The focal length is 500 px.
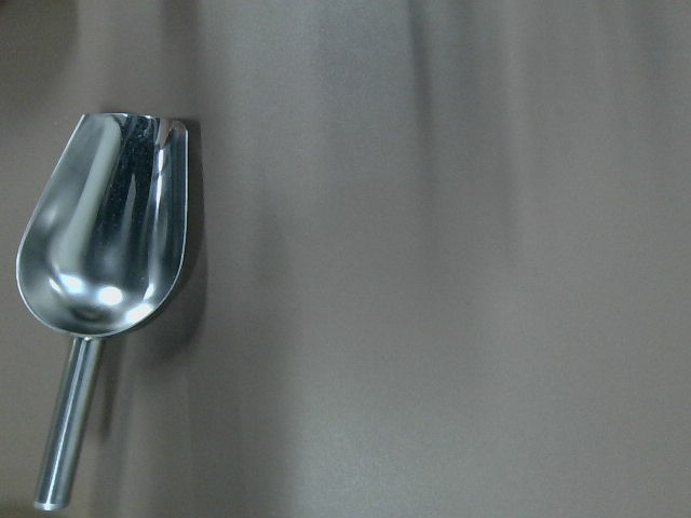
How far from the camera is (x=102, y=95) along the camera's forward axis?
33.6 cm

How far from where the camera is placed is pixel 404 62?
31.9 centimetres

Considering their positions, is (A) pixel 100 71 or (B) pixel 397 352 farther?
(A) pixel 100 71

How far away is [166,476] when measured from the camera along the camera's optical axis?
0.995 ft

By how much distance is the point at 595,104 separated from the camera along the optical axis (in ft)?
1.01

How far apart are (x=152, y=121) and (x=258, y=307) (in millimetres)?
129

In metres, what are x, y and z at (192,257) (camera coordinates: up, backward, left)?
(0.000, -0.315, 0.097)

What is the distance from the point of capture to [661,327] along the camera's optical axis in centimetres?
29.2

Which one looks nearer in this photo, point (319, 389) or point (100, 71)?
point (319, 389)

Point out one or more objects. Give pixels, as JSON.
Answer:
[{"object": "metal scoop", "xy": [102, 253]}]

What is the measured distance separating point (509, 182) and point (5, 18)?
35.4 centimetres

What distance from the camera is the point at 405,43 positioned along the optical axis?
320 mm

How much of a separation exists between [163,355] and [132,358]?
0.066 feet

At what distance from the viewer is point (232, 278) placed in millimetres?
314

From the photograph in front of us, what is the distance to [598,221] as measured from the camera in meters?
0.30

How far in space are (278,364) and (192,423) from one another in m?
0.06

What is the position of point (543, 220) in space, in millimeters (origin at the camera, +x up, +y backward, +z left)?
(22, -305, -120)
